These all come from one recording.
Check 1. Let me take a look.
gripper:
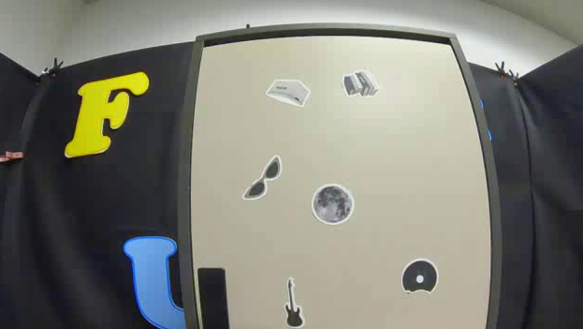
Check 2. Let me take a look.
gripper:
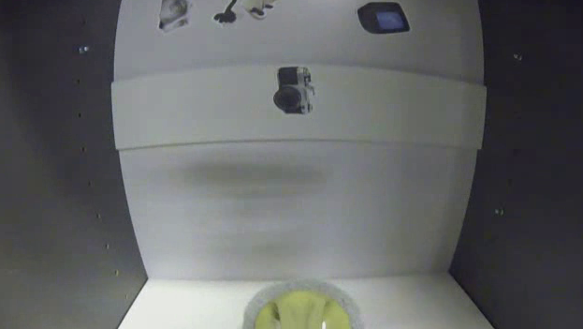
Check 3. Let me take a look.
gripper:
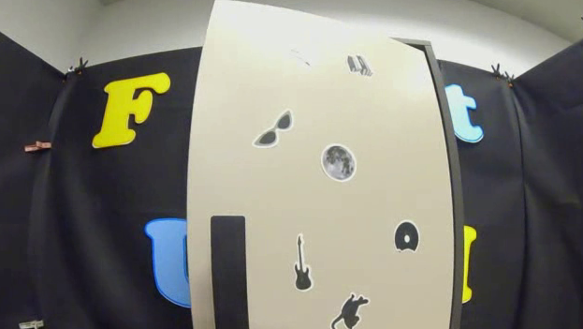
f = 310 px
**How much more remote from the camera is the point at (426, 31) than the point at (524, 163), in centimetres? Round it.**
It's 34 cm deeper.

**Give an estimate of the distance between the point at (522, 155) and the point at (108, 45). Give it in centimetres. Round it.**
It comes to 197 cm.

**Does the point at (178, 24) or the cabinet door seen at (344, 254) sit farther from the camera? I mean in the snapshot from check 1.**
I'd go with the point at (178, 24).

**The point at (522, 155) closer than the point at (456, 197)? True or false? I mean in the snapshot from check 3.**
False

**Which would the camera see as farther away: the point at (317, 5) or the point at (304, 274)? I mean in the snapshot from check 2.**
That's the point at (304, 274).

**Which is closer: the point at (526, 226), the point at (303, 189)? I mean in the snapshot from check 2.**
The point at (526, 226) is closest.

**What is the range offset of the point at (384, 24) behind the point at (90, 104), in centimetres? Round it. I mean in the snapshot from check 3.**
32 cm.

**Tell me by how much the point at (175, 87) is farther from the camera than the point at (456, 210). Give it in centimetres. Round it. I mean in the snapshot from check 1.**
Estimated 61 cm.

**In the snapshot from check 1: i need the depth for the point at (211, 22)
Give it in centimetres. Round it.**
Roughly 117 cm from the viewpoint.

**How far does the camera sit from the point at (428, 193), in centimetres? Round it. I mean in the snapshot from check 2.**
That's 28 cm.

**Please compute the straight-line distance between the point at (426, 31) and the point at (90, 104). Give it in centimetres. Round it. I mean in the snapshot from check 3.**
That's roughly 156 cm.

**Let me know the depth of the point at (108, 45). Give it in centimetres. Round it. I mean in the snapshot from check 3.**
Roughly 125 cm from the viewpoint.

